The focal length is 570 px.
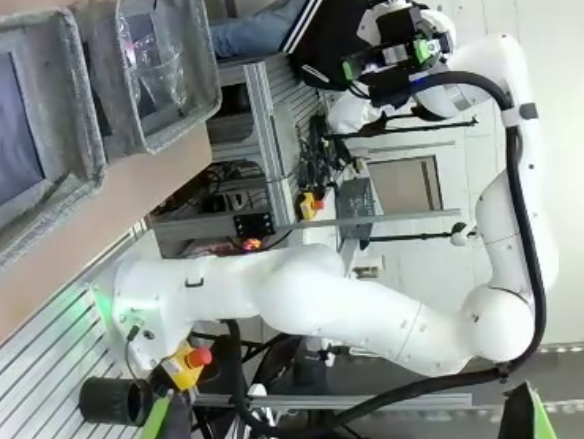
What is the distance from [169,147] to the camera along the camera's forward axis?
96.9 centimetres

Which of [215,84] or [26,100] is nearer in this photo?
[26,100]

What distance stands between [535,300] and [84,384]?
74.4 centimetres

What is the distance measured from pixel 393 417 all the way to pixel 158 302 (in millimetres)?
3280

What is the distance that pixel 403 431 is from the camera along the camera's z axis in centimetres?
371.8

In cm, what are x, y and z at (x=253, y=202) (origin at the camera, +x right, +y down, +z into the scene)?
(-18.4, -8.0, 272.3)

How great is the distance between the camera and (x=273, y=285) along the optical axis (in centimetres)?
89.7

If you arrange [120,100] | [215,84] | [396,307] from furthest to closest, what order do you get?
[215,84], [396,307], [120,100]

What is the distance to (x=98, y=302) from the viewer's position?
955mm

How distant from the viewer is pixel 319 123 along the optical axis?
2.627 metres

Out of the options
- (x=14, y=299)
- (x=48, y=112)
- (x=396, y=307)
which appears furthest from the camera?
(x=396, y=307)

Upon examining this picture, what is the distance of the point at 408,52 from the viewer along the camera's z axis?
746 mm

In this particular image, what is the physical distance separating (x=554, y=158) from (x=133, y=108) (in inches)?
127.43

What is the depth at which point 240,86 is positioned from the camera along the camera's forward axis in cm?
213.2

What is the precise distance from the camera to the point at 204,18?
93.1 centimetres

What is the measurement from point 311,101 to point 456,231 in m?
1.154

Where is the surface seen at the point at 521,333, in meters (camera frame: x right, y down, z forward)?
(0.341, 0.167, 0.792)

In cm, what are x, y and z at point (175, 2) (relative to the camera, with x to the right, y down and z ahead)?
(-19.8, -37.0, 91.5)

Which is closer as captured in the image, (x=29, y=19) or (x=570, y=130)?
(x=29, y=19)

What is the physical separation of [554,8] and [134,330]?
3.067m

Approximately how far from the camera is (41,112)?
63.4 cm

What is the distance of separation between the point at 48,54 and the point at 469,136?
3.086 meters

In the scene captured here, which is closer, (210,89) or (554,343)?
(210,89)
